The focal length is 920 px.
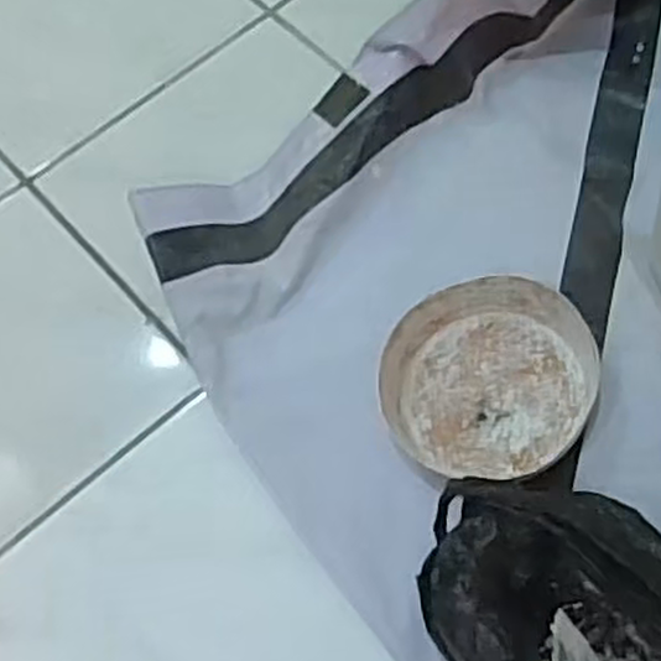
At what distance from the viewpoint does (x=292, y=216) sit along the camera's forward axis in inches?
33.50

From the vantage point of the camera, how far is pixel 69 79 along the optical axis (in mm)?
1002

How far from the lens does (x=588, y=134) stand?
0.831m

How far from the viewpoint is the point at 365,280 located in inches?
32.34

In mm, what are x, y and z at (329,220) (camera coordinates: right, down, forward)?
(3, -97, 845)

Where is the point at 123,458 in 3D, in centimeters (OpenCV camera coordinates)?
(-16.3, 10.5, 78.3)

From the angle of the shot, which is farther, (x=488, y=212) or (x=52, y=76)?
(x=52, y=76)

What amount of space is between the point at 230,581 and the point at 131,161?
1.436 feet

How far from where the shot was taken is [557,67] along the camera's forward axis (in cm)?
87.8

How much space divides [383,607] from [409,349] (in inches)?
8.27

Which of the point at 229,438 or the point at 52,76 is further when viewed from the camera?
the point at 52,76

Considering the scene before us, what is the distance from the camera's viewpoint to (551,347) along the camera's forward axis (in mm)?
749

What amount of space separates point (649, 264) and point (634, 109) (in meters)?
0.181

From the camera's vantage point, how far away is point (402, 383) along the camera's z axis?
763 mm

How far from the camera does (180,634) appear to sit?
718 millimetres

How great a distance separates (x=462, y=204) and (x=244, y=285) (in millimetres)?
206

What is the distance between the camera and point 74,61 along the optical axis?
1016mm

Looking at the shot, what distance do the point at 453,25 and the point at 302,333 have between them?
30.8 centimetres

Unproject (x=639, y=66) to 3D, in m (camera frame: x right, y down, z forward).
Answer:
(0.299, -0.257, 0.870)

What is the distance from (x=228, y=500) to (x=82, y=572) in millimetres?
124
